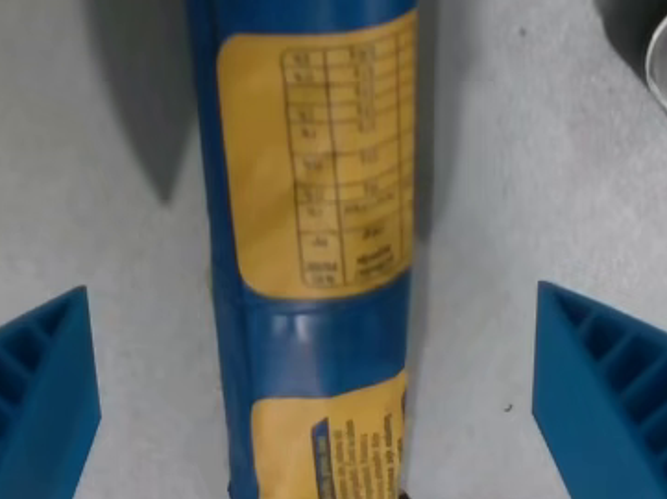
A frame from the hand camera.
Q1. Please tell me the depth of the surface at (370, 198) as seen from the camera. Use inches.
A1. 7.7 inches.

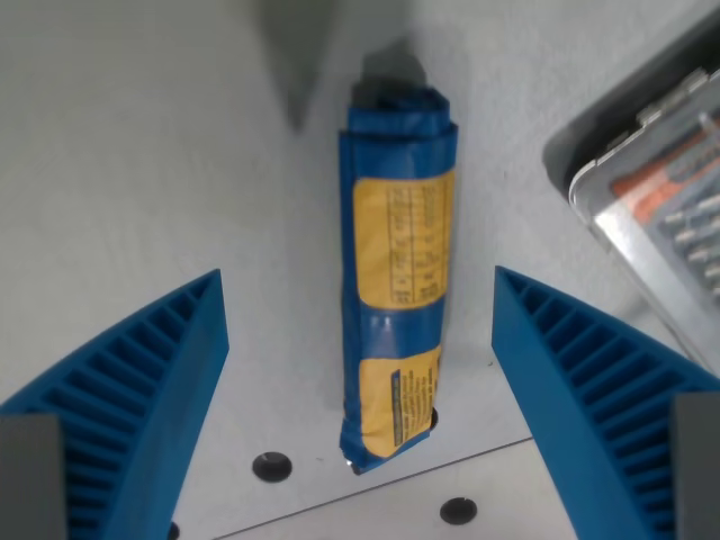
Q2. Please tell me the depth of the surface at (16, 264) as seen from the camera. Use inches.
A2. 10.2 inches.

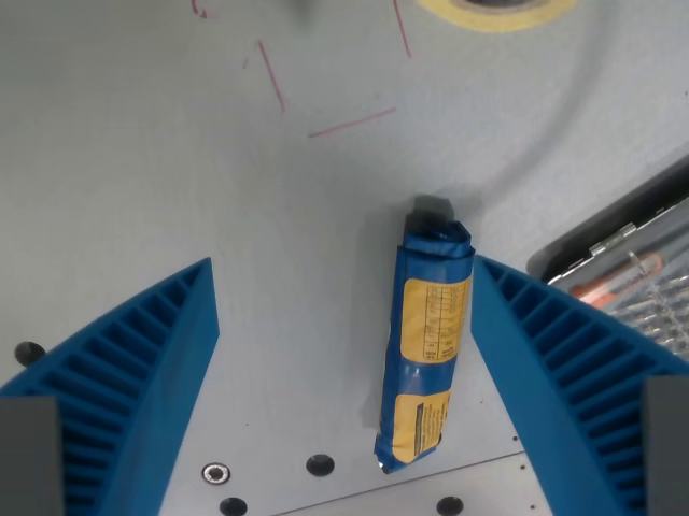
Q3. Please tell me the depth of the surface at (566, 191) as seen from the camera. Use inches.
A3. 13.4 inches.

